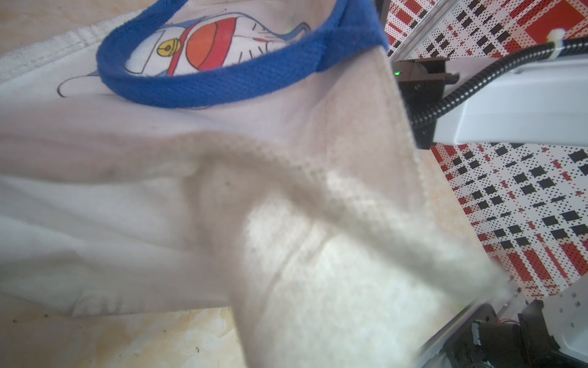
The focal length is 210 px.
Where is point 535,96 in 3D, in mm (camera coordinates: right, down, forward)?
(157, -52, 135)

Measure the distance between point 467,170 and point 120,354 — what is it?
2.753 feet

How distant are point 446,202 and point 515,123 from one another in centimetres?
49.0

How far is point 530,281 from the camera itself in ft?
1.757

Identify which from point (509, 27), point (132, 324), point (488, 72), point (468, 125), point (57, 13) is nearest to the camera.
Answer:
point (488, 72)

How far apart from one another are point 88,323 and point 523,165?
0.863 metres

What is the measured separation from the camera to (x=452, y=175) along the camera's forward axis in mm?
670

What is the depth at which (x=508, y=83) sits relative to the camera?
136mm

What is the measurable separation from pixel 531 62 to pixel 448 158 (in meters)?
0.642

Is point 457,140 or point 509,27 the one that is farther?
point 509,27

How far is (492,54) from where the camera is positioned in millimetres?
584

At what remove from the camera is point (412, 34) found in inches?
29.05

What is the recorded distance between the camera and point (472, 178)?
62.8 centimetres

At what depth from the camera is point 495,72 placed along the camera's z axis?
13.5cm

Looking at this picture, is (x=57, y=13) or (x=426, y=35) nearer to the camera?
(x=57, y=13)

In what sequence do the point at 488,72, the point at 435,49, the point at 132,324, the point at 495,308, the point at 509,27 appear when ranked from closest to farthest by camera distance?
the point at 488,72
the point at 132,324
the point at 495,308
the point at 509,27
the point at 435,49

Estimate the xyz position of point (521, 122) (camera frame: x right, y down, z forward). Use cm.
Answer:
(16.0, -3.9, 14.6)

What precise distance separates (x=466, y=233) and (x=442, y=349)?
32.7 cm

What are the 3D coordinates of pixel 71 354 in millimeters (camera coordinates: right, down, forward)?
(-171, 124, 156)

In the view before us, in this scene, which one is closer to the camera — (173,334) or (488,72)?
(488,72)

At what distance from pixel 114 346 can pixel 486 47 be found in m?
0.955

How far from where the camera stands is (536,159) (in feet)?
1.700

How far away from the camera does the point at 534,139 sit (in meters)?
0.149
